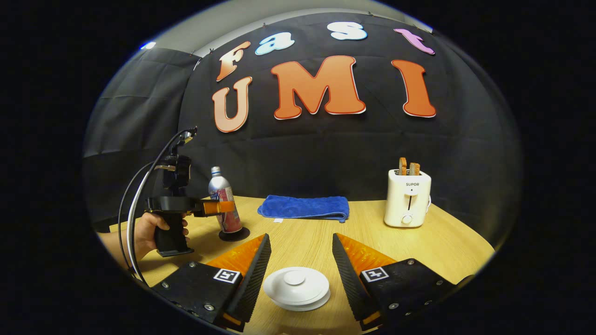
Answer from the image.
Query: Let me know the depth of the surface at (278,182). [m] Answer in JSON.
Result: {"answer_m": 0.659}
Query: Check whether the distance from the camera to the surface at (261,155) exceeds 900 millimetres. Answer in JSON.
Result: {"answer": false}
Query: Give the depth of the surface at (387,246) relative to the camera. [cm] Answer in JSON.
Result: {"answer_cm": 25.5}
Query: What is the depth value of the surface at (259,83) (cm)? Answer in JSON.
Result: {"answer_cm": 56.1}
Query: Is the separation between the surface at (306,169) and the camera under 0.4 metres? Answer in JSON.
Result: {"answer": false}
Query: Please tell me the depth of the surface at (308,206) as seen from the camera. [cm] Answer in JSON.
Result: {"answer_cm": 53.3}
